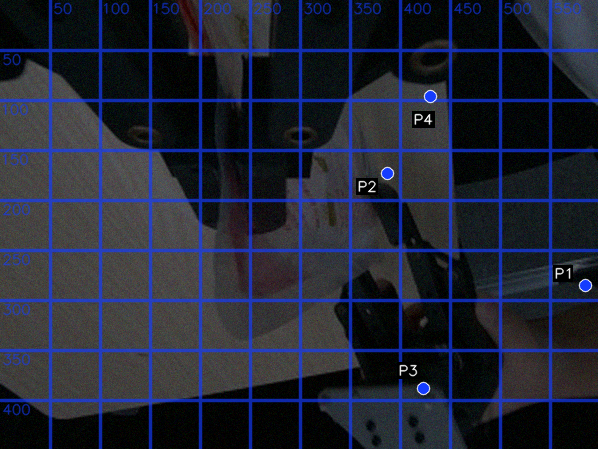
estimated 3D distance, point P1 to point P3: 55.7 in
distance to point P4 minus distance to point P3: 5.0 in
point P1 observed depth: 51.4 in
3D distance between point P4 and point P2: 2.7 in
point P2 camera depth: 13.5 in
